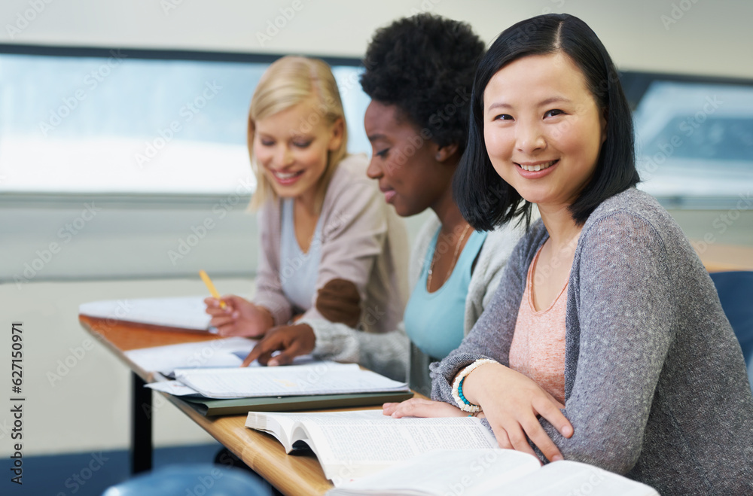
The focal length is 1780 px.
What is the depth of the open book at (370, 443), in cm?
216.2
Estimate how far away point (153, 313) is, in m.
3.118
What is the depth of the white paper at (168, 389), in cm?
245.1
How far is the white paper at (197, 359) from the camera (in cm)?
274.3
